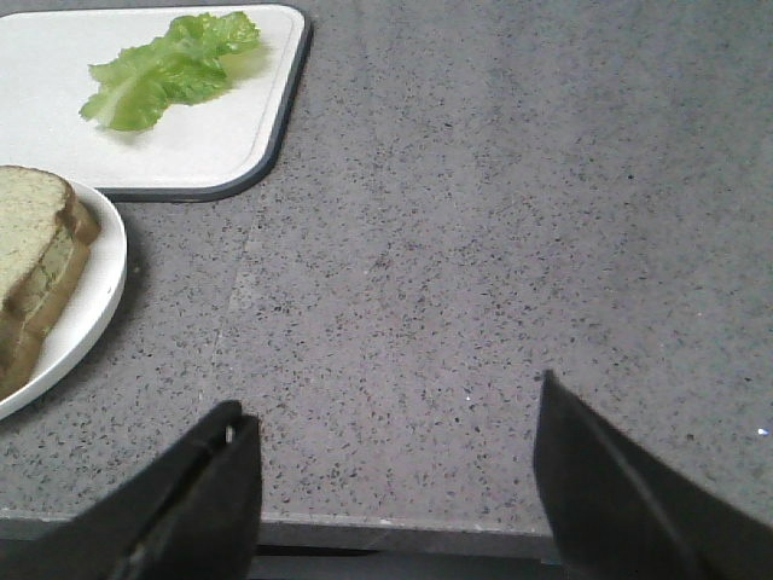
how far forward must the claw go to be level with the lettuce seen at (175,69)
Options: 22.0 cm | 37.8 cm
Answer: 37.8 cm
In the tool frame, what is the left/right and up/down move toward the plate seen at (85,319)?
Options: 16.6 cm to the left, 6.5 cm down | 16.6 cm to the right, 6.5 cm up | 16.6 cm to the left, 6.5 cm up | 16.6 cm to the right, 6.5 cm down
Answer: 16.6 cm to the left, 6.5 cm down
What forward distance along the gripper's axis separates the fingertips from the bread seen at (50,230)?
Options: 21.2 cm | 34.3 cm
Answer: 21.2 cm
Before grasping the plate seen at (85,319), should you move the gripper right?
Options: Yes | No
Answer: No
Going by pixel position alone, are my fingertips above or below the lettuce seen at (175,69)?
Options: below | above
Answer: below
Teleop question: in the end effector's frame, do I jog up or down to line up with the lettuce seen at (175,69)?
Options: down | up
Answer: up
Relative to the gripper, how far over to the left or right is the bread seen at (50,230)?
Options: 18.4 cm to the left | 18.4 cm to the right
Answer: 18.4 cm to the left
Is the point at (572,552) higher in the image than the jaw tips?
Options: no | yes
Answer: no
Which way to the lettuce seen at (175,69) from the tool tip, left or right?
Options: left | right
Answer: left
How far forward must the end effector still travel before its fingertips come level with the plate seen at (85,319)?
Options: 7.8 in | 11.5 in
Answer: 7.8 in
